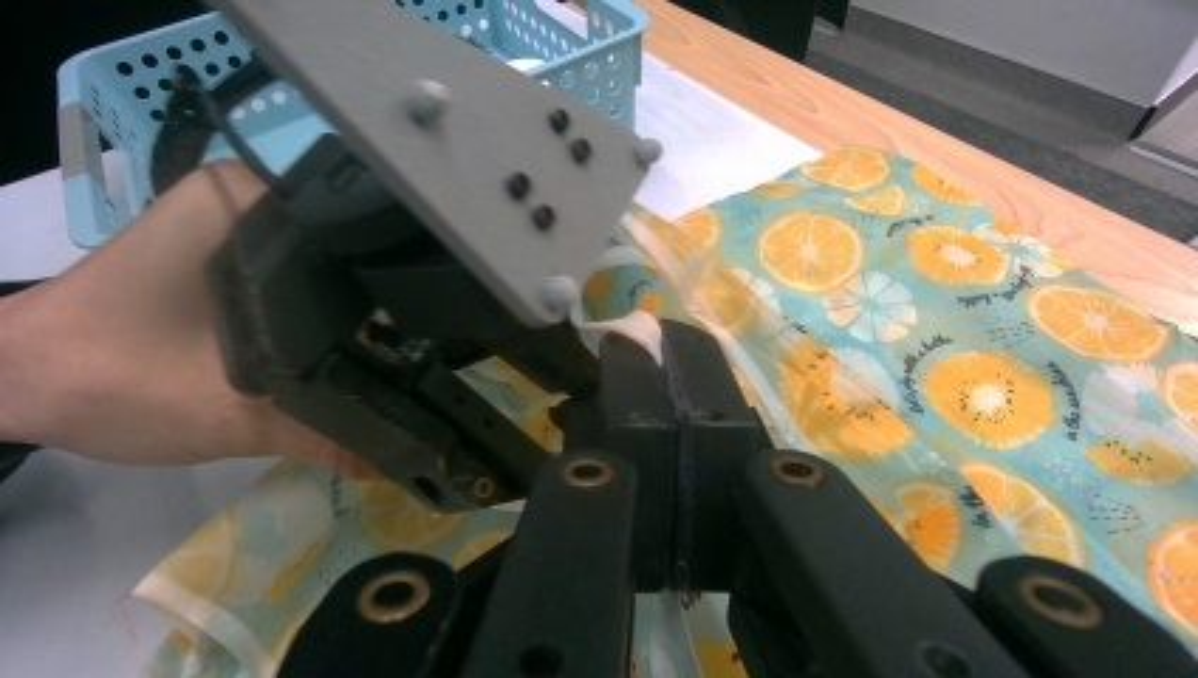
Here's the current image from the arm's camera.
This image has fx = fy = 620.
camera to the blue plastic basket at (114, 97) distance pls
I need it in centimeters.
38.2
